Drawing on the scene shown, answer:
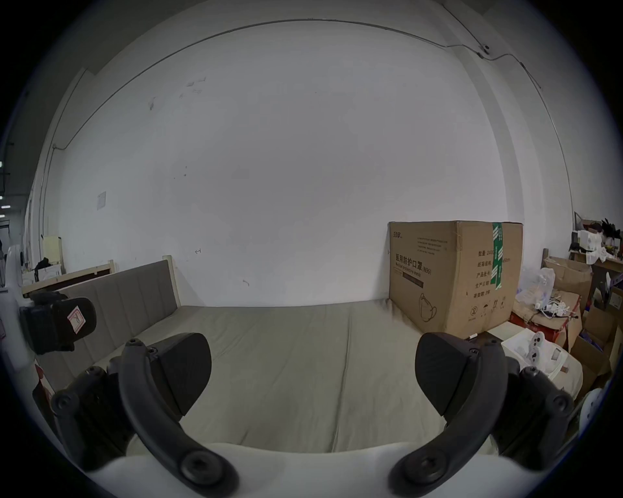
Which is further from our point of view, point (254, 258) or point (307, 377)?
point (254, 258)

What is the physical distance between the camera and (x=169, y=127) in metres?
0.97

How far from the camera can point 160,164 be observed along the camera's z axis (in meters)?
1.01

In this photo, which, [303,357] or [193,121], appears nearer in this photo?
[303,357]

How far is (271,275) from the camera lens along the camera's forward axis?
44.09 inches

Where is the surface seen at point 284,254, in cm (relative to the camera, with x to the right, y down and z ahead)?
(-16.5, 3.1, 110.7)

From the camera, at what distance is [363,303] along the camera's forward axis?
1081mm

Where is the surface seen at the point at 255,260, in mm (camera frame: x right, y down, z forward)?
(-347, 70, 1109)

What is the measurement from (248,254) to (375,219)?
822mm

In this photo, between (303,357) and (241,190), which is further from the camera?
(241,190)

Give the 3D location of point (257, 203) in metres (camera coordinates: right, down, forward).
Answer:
(-0.328, -0.281, 1.070)

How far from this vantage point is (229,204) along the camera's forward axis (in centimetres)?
106.7

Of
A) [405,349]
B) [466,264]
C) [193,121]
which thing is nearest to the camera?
[466,264]

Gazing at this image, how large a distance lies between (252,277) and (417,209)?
3.826 feet

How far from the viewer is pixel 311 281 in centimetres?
112.8

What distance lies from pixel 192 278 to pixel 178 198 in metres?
0.57

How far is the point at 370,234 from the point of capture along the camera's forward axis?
3.619 ft

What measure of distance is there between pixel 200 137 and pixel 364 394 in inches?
64.93

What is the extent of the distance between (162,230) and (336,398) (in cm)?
146.9

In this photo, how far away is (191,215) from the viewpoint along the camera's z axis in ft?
3.51

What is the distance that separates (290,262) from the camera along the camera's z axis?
1.11m

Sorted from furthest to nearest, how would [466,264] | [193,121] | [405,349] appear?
[193,121] → [405,349] → [466,264]

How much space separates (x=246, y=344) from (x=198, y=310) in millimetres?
591
